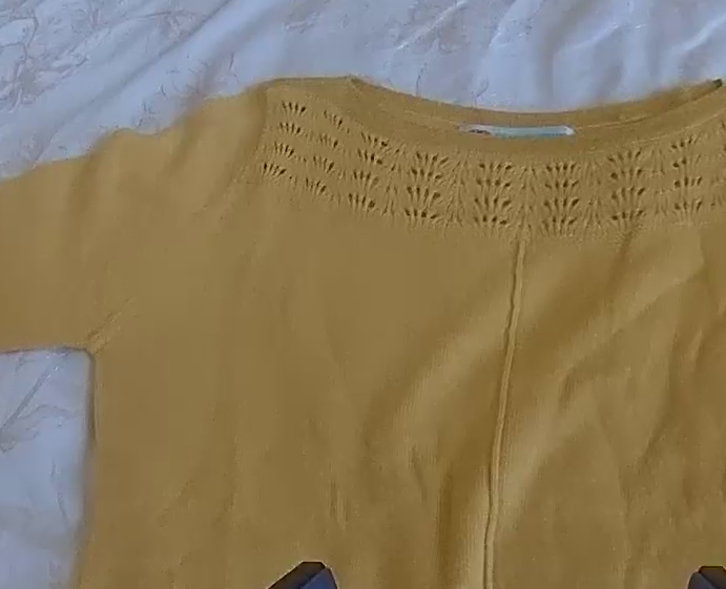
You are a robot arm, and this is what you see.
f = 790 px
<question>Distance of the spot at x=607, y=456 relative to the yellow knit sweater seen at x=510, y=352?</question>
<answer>Around 6.3 cm.</answer>
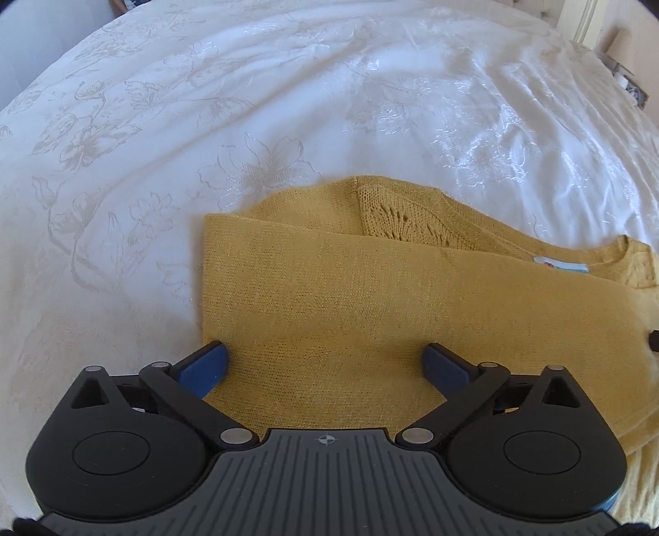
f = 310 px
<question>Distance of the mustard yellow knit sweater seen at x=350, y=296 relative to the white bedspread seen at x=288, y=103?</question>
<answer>Around 15.9 cm.</answer>
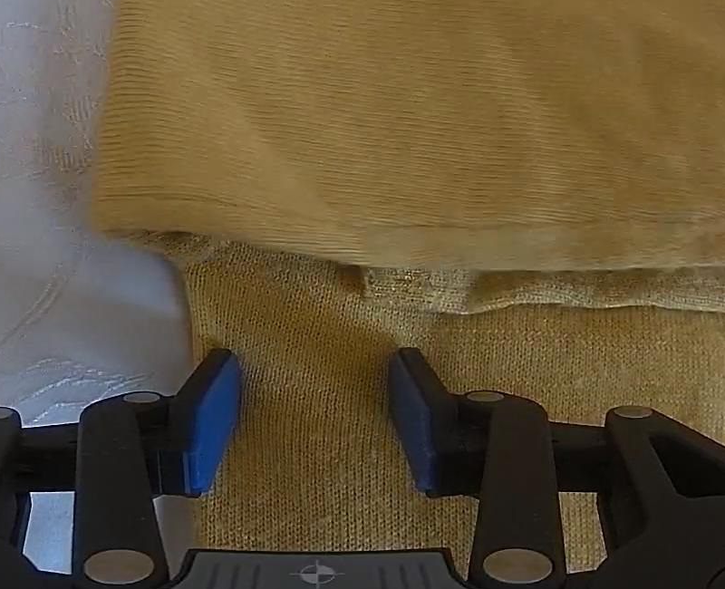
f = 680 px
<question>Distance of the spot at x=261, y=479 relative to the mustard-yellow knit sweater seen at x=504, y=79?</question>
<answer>Around 9.4 cm.</answer>
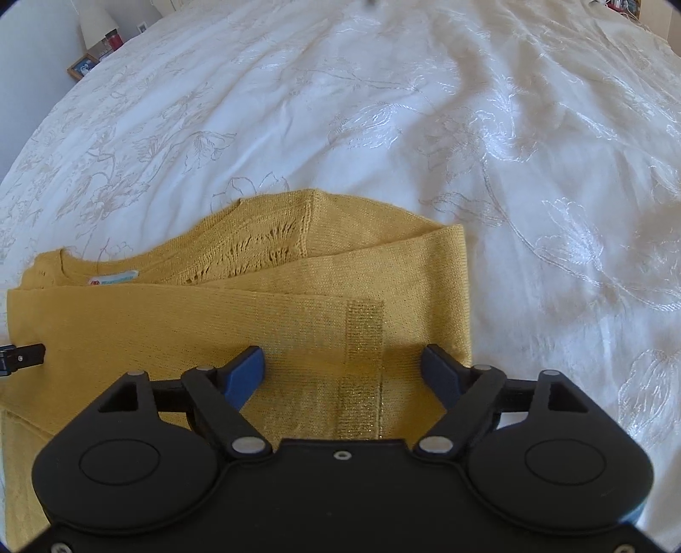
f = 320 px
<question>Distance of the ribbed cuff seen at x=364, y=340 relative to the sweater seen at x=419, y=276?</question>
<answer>Around 3.8 cm.</answer>
